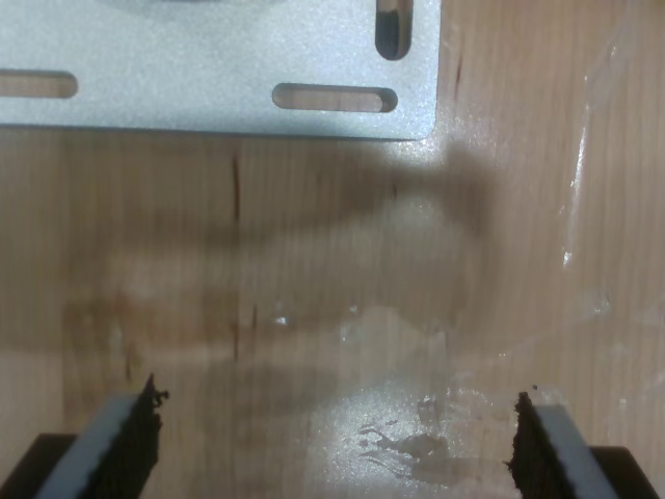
Give the depth of point [247, 135] relative to the camera.
~16.3 cm
What's the distance to point [389, 418] from the camera position?
~18.0 cm
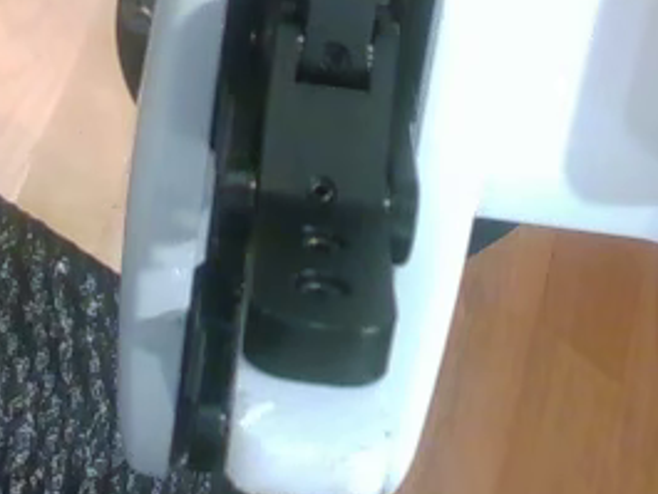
Give the depth of point [654, 383] relative to the camera.
~246.7 cm
What's the distance to point [567, 423] from the camera position?
~229.4 cm
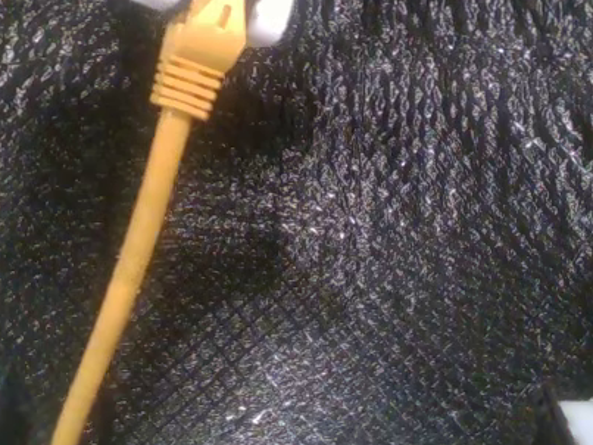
Give the depth of point [505, 373] relative to the camera.
~44.0 cm
What's the distance to point [552, 15] from the camera position?
~45.5 cm
